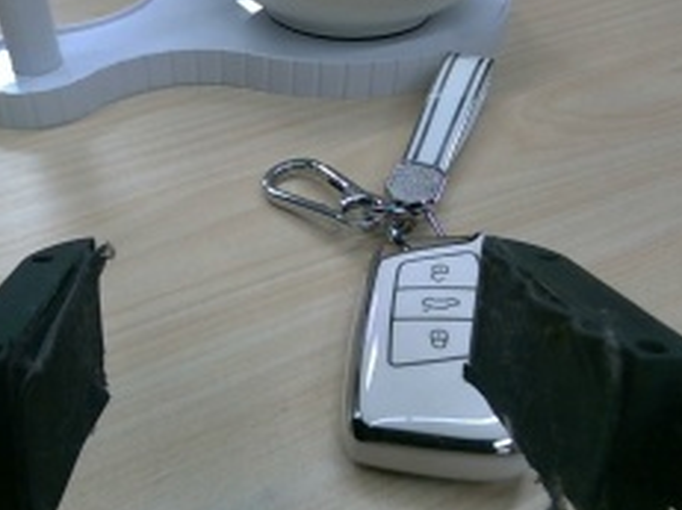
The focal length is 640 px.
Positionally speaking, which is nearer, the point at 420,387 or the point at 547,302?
the point at 547,302

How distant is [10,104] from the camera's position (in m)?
0.220

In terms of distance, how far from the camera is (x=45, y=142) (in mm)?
220

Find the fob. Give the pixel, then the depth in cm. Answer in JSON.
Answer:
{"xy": [426, 355], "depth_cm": 14.8}

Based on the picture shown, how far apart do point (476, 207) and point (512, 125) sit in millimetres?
55

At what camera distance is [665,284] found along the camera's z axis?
190 millimetres

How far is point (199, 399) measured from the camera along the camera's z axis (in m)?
0.150

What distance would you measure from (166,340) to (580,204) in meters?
0.136

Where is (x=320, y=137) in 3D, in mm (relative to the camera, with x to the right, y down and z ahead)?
(-8, -43, 235)

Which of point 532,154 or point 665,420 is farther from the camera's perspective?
point 532,154

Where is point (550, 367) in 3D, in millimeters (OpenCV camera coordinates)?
(26, 14, 86)

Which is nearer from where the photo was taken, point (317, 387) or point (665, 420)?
point (665, 420)

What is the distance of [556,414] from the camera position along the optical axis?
3.37 inches

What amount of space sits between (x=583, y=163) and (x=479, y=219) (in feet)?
0.169

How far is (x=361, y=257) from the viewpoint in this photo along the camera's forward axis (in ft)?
0.626

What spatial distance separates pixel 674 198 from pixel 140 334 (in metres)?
0.171

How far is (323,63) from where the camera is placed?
24.6 cm

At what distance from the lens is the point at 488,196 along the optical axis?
0.709 feet
